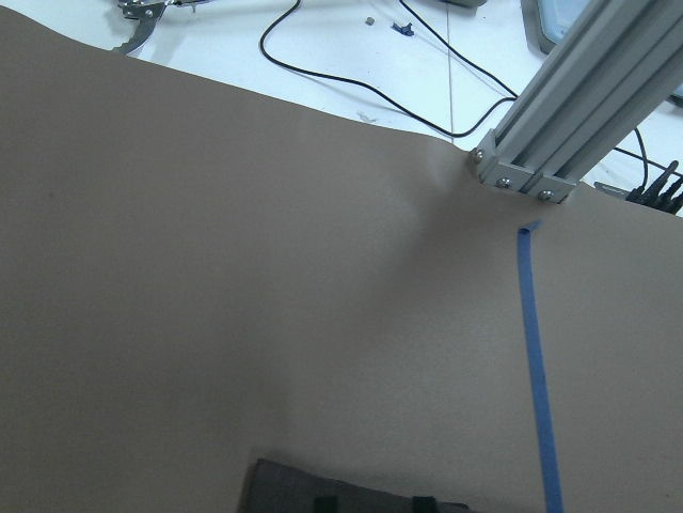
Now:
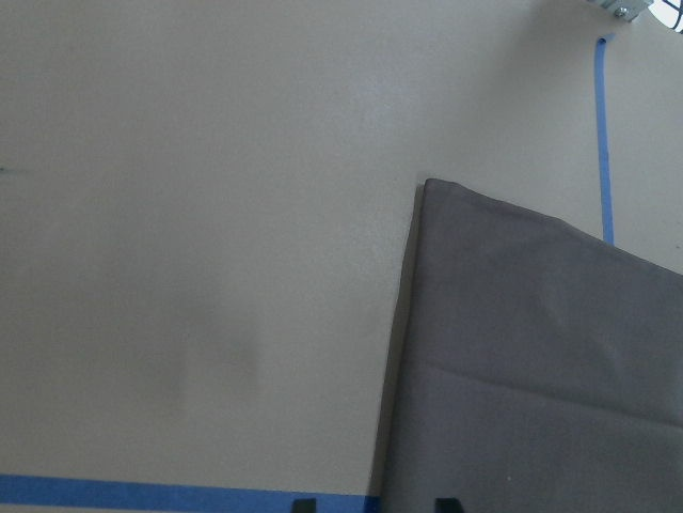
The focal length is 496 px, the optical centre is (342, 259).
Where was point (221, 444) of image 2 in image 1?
out of view
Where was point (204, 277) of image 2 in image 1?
out of view
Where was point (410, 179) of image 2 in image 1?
[242, 461]
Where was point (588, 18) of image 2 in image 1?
[506, 208]
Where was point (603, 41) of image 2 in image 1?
[526, 231]
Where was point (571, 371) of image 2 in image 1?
out of view
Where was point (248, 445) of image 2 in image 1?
out of view
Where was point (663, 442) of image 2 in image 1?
out of view
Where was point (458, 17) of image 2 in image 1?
[330, 235]
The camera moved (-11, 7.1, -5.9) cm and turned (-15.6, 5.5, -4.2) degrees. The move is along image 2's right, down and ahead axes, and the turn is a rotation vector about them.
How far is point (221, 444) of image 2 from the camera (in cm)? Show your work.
In image 1: out of view, so can't triangulate
Depth by eye ≈ 21.6 cm
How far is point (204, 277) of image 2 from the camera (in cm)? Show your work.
In image 1: out of view, so can't triangulate
Depth by eye ≈ 23.0 cm
